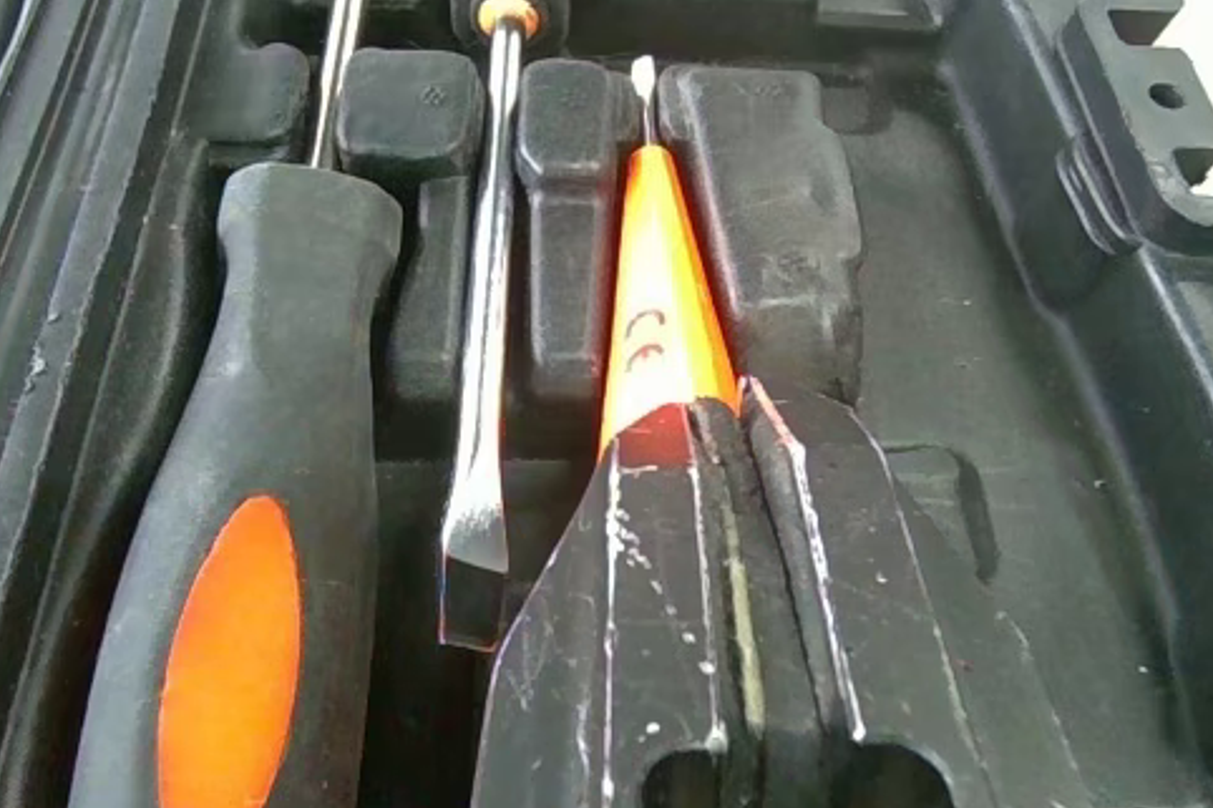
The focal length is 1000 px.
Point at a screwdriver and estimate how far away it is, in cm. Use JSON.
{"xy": [220, 753], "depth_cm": 8.0}
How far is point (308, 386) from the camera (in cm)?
10.1
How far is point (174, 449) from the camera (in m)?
0.10
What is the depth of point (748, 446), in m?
0.09
